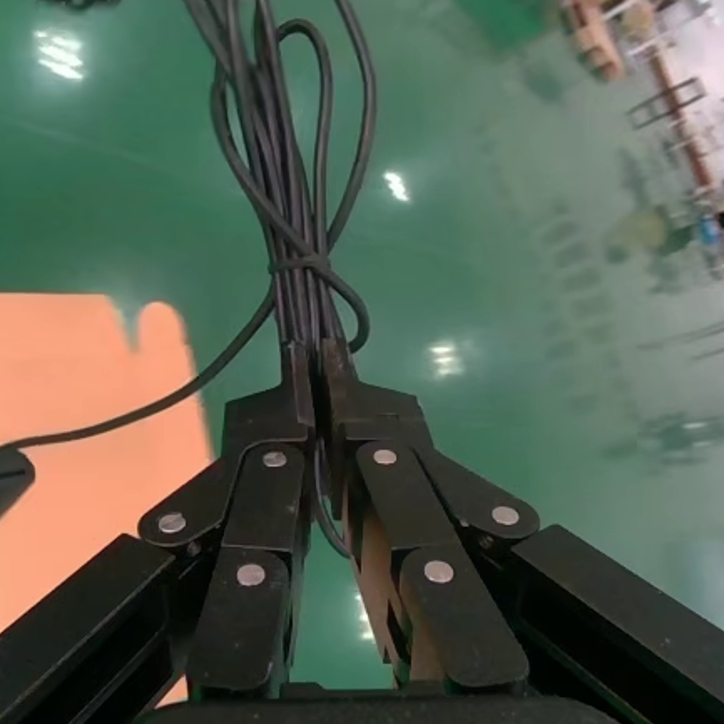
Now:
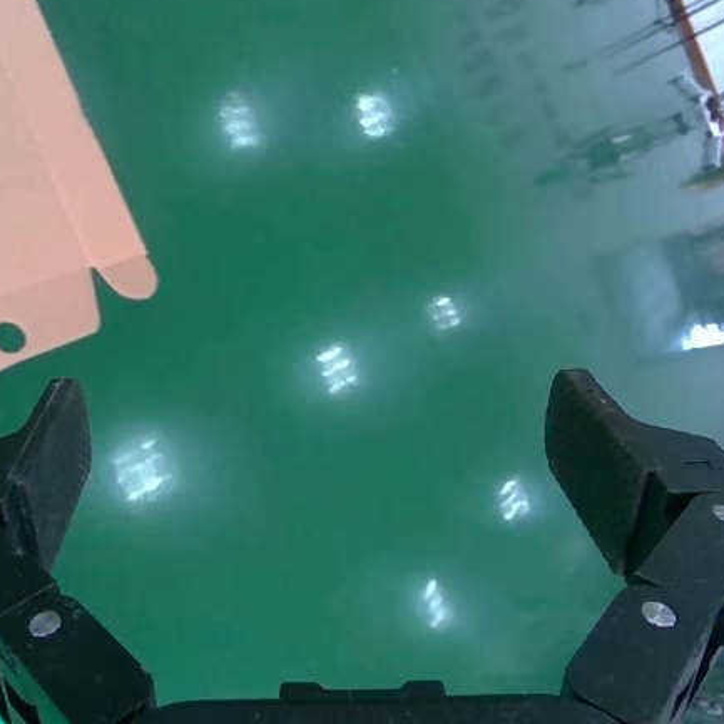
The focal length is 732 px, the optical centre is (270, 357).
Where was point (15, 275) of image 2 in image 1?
hidden
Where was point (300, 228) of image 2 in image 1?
hidden
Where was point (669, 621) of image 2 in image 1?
on the gripper
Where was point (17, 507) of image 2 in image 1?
on the gripper
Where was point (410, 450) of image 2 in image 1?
out of view
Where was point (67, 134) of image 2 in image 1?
hidden
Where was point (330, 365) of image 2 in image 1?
hidden
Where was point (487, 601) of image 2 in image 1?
out of view
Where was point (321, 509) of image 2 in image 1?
out of view
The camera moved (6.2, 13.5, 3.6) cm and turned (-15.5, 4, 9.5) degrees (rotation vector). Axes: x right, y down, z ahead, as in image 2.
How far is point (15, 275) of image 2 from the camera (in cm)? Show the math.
Match in image 1: hidden, so can't triangulate
Estimated depth ≈ 49.2 cm
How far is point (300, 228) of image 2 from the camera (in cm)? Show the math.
Match in image 1: hidden, so can't triangulate
Estimated depth ≈ 94.4 cm
